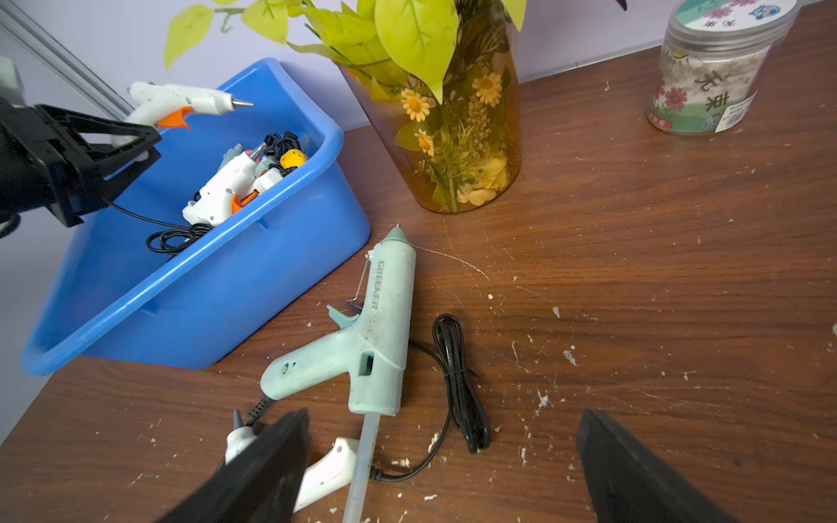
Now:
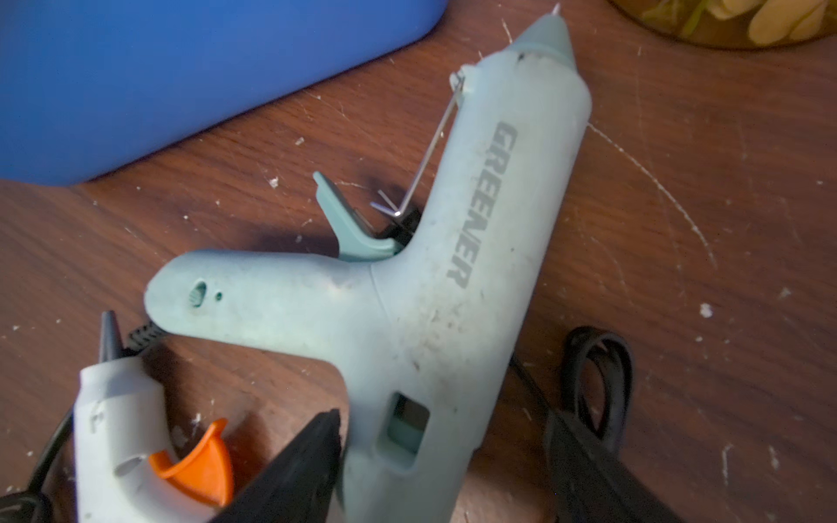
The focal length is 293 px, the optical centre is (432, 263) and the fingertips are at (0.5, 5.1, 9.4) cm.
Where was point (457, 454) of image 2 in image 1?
[387, 362]
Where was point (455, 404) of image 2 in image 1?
[381, 345]
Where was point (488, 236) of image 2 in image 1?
[381, 292]
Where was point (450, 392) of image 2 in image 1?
[378, 341]
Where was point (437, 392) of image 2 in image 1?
[374, 343]
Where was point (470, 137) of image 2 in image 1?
[372, 269]
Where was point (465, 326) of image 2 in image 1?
[379, 320]
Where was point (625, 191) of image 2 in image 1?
[451, 268]
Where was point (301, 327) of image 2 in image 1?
[328, 356]
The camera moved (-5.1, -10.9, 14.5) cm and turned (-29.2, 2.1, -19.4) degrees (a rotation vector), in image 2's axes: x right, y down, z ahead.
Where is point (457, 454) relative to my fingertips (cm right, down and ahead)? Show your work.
Match in image 1: (387, 362)
Lens distortion: small
With the camera's turn undone = (387, 362) rotated by (29.2, -2.1, 19.4) degrees = (372, 189)
Disparity in y = 189 - 454 = -265 px
Pixels from centre = 189 - 263 = -74 px
Depth = (focal length * move down - pixels from centre * move ahead) / disparity = (293 * (-10.9) - (-74) * 14.5) / (-265) = (-3193.7 - (-1073)) / (-265) = -2120.7 / (-265) = 8.0 cm
Right of the camera ≈ 0.7 cm
Down from the camera ≈ 4.9 cm
From the fingertips = (right, down, depth) - fingertips = (0.7, 4.9, 8.0) - (0.5, 5.1, 9.4) = (0.2, -0.2, -1.4) cm
Between the fingers? yes
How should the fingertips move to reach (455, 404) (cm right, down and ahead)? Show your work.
Match in image 1: (381, 345)
Lens distortion: small
With the camera's turn undone = (381, 345) rotated by (29.2, -2.1, 19.4) degrees = (371, 171)
Disparity in y = 171 - 404 = -233 px
Pixels from centre = 171 - 263 = -92 px
Depth = (focal length * move down - pixels from centre * move ahead) / disparity = (293 * (-10.9) - (-92) * 14.5) / (-233) = (-3193.7 - (-1334)) / (-233) = -1859.7 / (-233) = 8.0 cm
Right of the camera ≈ 0.6 cm
Down from the camera ≈ 3.6 cm
From the fingertips = (right, down, depth) - fingertips = (0.6, 3.6, 8.0) - (0.5, 5.1, 9.4) = (0.1, -1.5, -1.4) cm
Between the fingers? no
